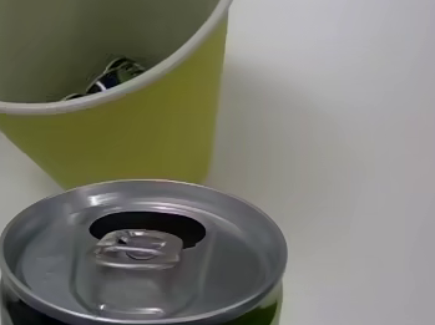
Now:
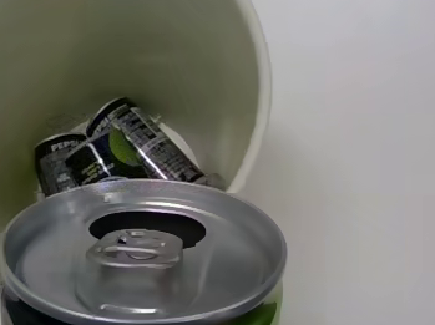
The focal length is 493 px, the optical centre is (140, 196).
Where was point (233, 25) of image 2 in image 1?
out of view
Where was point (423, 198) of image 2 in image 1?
[409, 97]
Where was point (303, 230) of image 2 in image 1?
[307, 145]
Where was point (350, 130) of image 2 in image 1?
[329, 56]
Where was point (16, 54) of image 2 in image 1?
[25, 8]
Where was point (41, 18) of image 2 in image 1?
out of view
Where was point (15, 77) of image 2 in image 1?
[26, 33]
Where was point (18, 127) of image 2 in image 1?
[33, 85]
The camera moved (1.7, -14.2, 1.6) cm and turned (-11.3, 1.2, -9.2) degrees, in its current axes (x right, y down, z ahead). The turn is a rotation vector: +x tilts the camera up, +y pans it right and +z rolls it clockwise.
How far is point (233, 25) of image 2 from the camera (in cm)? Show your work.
Same point in image 1: out of view, so can't triangulate
Depth by eye ≈ 24.6 cm
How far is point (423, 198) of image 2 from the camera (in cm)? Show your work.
Same point in image 1: (409, 97)
Lens distortion: small
Without the rotation = (409, 97) rotated by (11.3, -1.2, 9.2) degrees = (430, 39)
Shift in y = 39 − 198 = -159 px
Pixels from centre = 39 − 196 = -157 px
Depth = (focal length × move down − pixels from centre × move ahead) ÷ shift = (493 × (-14.2) − (-157) × 1.6) ÷ (-159) = (-7000.6 − (-251.2)) ÷ (-159) = -6749.4 ÷ (-159) = 42.4 cm
